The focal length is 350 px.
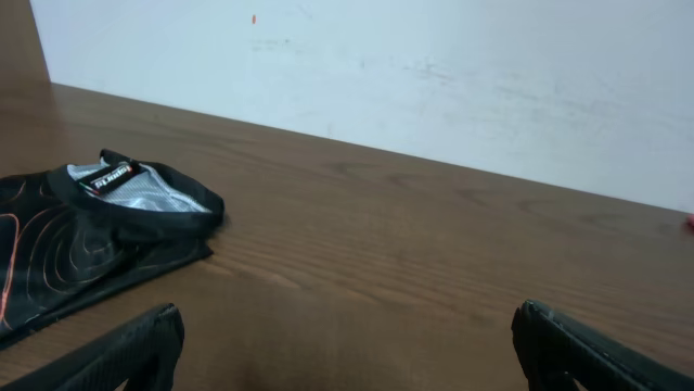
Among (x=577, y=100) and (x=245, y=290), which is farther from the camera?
(x=577, y=100)

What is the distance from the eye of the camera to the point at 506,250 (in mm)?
428

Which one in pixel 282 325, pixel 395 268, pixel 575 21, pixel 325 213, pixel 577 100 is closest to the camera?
pixel 282 325

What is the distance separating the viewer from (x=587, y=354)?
0.07 metres

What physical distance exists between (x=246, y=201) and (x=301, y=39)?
0.28 m

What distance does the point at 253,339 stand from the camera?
269 mm

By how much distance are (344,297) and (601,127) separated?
1.692 ft

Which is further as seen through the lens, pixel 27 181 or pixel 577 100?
pixel 577 100

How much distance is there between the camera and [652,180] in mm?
597

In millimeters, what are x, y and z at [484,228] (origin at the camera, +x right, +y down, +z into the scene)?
(177, 42, 462)

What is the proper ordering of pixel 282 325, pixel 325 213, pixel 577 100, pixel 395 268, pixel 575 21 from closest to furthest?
pixel 282 325 < pixel 395 268 < pixel 325 213 < pixel 575 21 < pixel 577 100

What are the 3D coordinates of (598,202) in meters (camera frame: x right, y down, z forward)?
(0.421, 0.011, 0.592)

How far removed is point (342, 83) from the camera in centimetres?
56.7

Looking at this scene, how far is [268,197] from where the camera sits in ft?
1.43

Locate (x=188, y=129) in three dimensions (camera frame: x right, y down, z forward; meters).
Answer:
(-0.255, -0.105, 0.555)

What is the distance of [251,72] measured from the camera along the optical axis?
0.57 m

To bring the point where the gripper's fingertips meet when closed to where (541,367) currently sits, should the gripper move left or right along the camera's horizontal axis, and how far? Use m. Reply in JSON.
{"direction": "right", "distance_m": 0.047}

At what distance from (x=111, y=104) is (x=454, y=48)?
56.3 cm

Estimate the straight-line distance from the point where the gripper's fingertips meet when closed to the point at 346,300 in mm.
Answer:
232

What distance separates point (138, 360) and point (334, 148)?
1.733ft

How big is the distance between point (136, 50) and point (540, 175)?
2.352 feet

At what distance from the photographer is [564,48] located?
511mm

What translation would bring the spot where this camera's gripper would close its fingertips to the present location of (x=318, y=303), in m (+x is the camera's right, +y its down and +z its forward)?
(-0.027, 0.060, 0.214)

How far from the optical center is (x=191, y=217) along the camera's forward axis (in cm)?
32.4

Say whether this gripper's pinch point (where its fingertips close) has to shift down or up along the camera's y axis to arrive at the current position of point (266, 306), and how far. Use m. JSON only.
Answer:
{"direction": "down", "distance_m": 0.060}

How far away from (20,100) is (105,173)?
0.37 meters

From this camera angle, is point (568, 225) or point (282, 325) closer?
point (282, 325)
